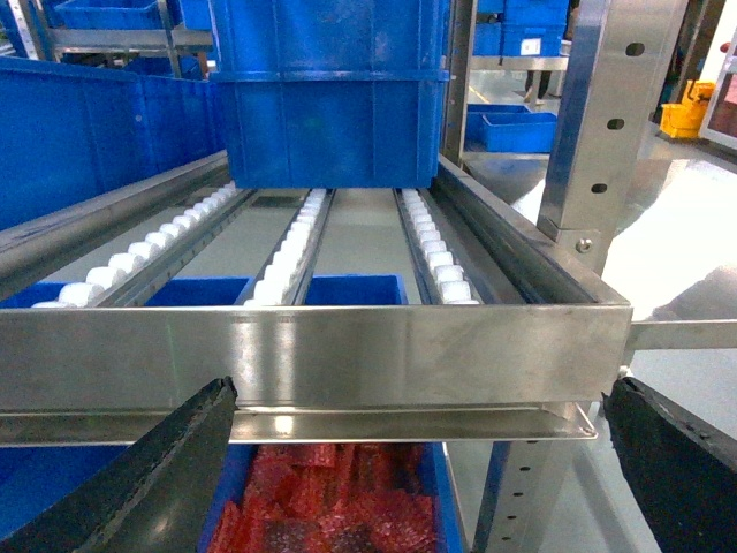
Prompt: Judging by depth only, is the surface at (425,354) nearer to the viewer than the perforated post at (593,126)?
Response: Yes

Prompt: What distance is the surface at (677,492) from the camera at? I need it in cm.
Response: 8.1cm

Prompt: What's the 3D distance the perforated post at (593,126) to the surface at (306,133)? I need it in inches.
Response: 18.0in

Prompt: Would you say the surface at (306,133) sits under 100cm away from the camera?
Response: Yes

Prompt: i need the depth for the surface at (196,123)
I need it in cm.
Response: 91.5cm

